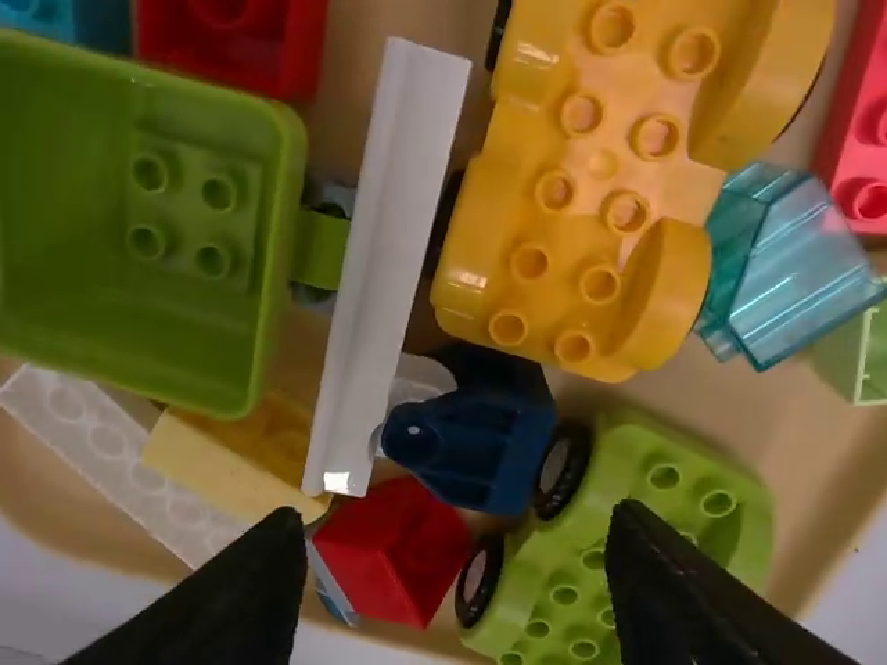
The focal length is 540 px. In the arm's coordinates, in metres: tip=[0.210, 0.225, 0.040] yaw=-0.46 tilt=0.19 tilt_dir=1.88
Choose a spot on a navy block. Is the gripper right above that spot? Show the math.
Navy block: at (478, 435)
Spot straight below the gripper: (477, 434)
Offset right in the picture ≈ 0.001 m
Offset up in the picture ≈ 0.000 m
Picture right, in the arm's axes = (cos(yaw), sin(yaw)) = (cos(-0.46), sin(-0.46)) = (0.896, -0.444)
Picture up, in the arm's axes = (-sin(yaw), cos(yaw)) = (0.444, 0.896)
Move = offset right × picture right + offset up × picture up = 0.001 × (0.896, -0.444) + 0.000 × (0.444, 0.896) = (0.001, 0.000) m
New position = tip + move = (0.210, 0.225) + (0.001, 0.000) = (0.211, 0.225) m
Length of the move = √(0.001² + 0.000²) = 0.001 m
Lined up (within 0.02 m)? 0.001 < 0.02, so yes
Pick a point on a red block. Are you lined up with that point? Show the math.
Red block: at (397, 552)
Spot straight below the gripper: (477, 434)
Offset right in the picture ≈ -0.024 m
Offset up in the picture ≈ -0.046 m
Picture right, in the arm's axes = (cos(yaw), sin(yaw)) = (cos(-0.46), sin(-0.46)) = (0.896, -0.444)
Picture up, in the arm's axes = (-sin(yaw), cos(yaw)) = (0.444, 0.896)
Move = offset right × picture right + offset up × picture up = -0.024 × (0.896, -0.444) + (-0.046) × (0.444, 0.896) = (-0.042, -0.031) m
New position = tip + move = (0.210, 0.225) + (-0.042, -0.031) = (0.168, 0.194) m
Length of the move = √((-0.042)² + (-0.031)²) = 0.052 m
Lined up (within 0.02 m)? 0.052 ≥ 0.02, so no
